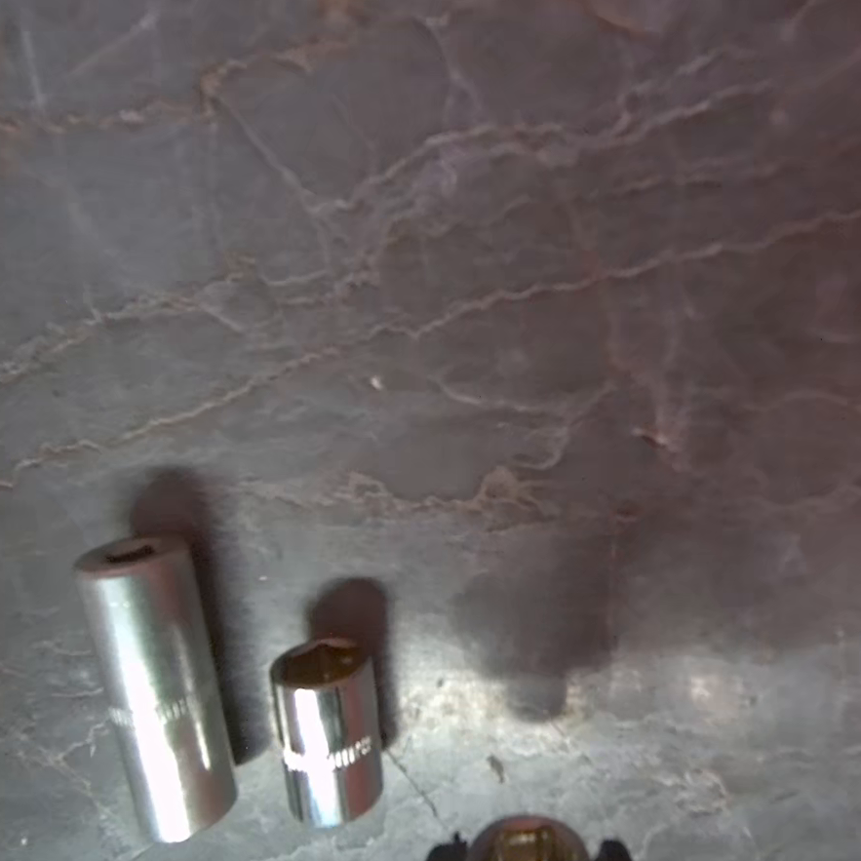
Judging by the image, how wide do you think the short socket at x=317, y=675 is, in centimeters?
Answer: Somewhere near 1.6 cm.
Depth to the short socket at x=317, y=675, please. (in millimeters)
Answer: The short socket at x=317, y=675 sits about 109 mm away.
